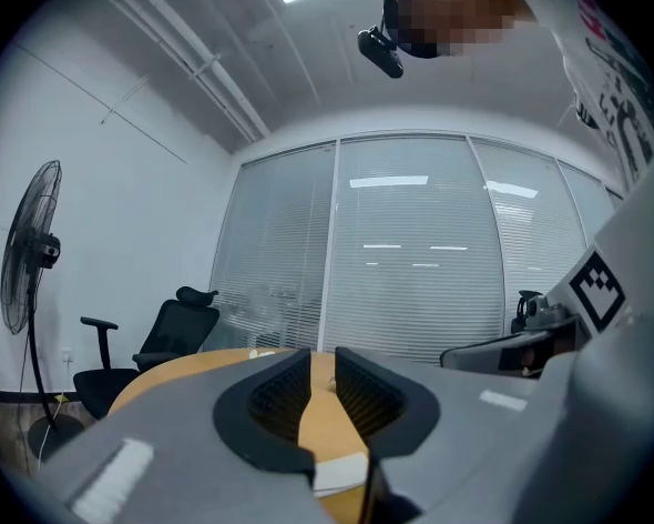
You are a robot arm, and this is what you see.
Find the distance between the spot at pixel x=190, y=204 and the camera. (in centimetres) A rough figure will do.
I'd say 122 cm.
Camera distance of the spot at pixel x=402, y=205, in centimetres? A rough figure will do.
Close to 103 cm.
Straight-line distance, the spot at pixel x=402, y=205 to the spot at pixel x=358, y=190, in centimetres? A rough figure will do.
I get 33 cm.
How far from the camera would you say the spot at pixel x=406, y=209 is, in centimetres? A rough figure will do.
Its depth is about 102 cm.
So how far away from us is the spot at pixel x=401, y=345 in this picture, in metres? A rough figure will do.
The spot at pixel x=401, y=345 sits about 0.84 m away.
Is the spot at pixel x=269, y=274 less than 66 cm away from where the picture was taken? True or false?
False.
